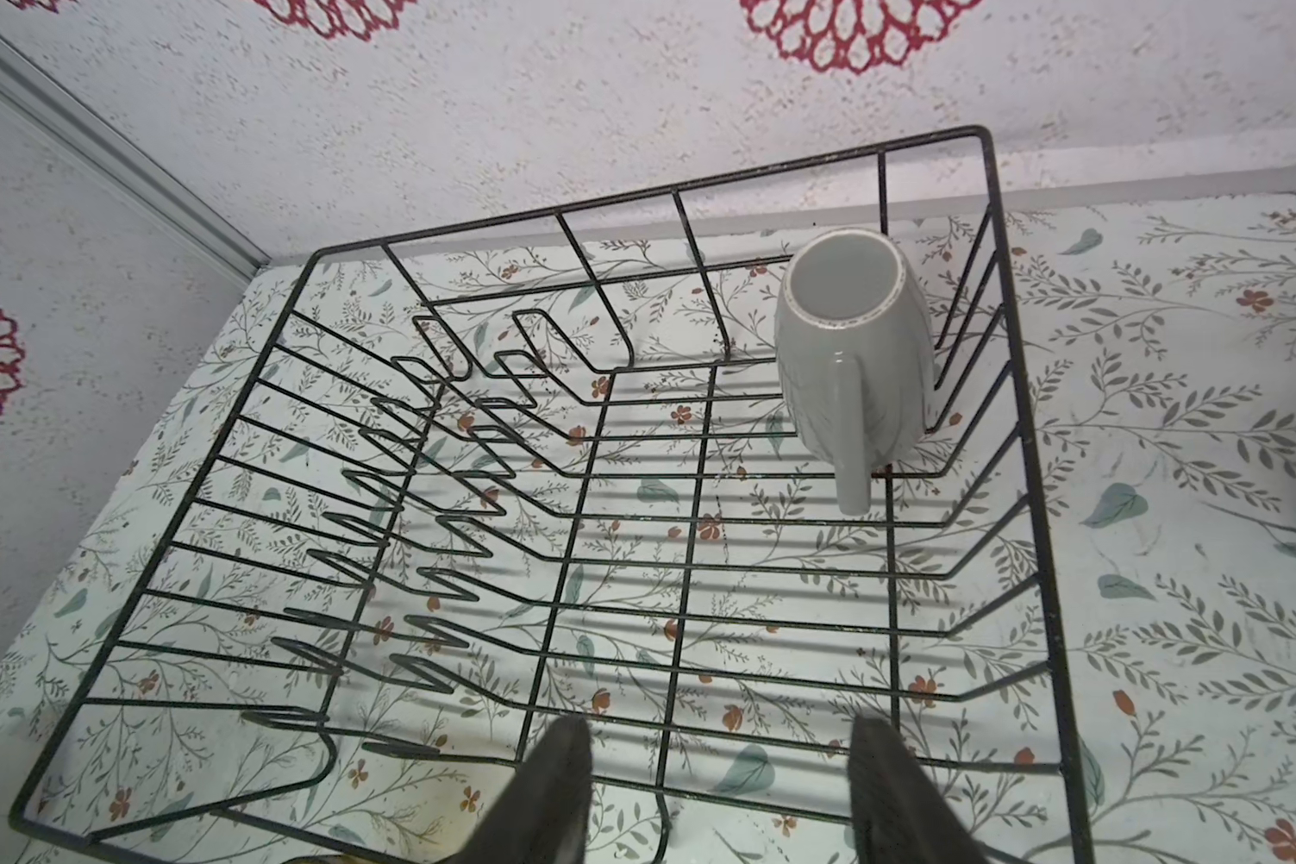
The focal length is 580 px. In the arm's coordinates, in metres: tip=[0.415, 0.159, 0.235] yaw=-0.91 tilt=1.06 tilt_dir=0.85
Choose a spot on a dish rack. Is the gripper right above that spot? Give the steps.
Dish rack: at (504, 522)
Where the gripper would land: (865, 801)
Gap right in the picture: about -0.229 m
Gap up in the picture: about 0.154 m
Picture right, in the arm's axes = (cos(yaw), sin(yaw)) = (cos(-0.91), sin(-0.91)) = (0.614, -0.790)
Picture up, in the arm's axes = (-sin(yaw), cos(yaw)) = (0.790, 0.614)
Move = gap right * picture right + gap up * picture up = -0.229 * (0.614, -0.790) + 0.154 * (0.790, 0.614) = (-0.019, 0.275) m
New position = tip + move = (0.415, 0.159) + (-0.019, 0.275) = (0.396, 0.434) m
Distance to move = sqrt((-0.019)^2 + 0.275^2) = 0.276 m
Lined up (within 0.02 m)? 0.276 >= 0.02, so no
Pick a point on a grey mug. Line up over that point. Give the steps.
Grey mug: at (855, 342)
Where the gripper would land: (865, 801)
Gap right in the picture: about 0.028 m
Gap up in the picture: about 0.150 m
Picture right, in the arm's axes = (cos(yaw), sin(yaw)) = (cos(-0.91), sin(-0.91)) = (0.614, -0.790)
Picture up, in the arm's axes = (-sin(yaw), cos(yaw)) = (0.790, 0.614)
Move = gap right * picture right + gap up * picture up = 0.028 * (0.614, -0.790) + 0.150 * (0.790, 0.614) = (0.136, 0.070) m
New position = tip + move = (0.415, 0.159) + (0.136, 0.070) = (0.551, 0.229) m
Distance to move = sqrt(0.136^2 + 0.070^2) = 0.153 m
Lined up before moving (within 0.02 m)? 0.153 >= 0.02, so no
